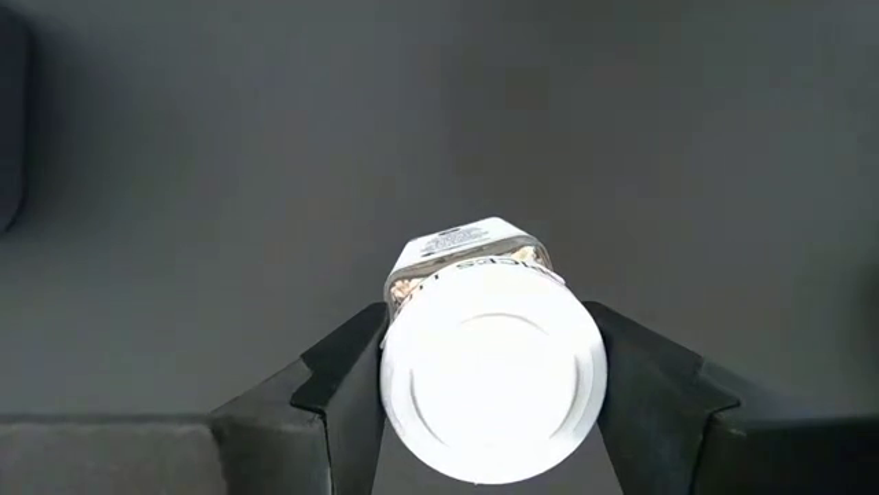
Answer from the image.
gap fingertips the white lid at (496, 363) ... 2.3 cm
